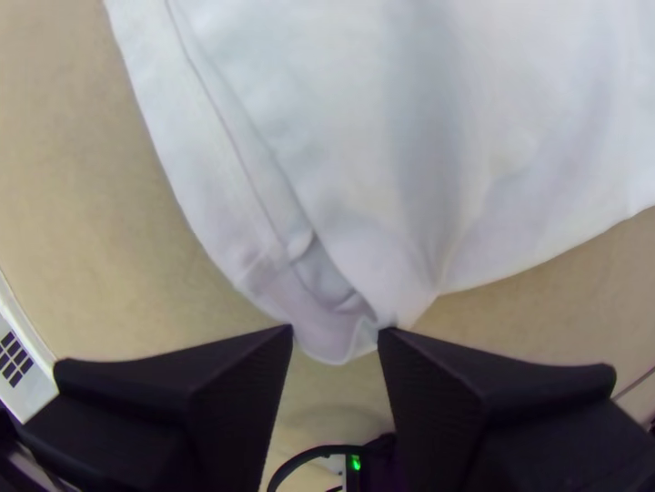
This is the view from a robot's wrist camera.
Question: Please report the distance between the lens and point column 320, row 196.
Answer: ~4.3 inches.

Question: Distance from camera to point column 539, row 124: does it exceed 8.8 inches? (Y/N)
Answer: N.

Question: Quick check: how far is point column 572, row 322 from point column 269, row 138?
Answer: ~7.7 inches.

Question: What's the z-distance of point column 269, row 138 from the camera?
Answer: ~4.1 inches.

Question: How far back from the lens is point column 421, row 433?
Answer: ~2.7 inches.

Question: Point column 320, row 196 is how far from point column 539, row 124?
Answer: ~3.7 inches.

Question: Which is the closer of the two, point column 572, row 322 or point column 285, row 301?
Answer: Point column 285, row 301.

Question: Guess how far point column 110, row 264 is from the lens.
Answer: ~5.3 inches.

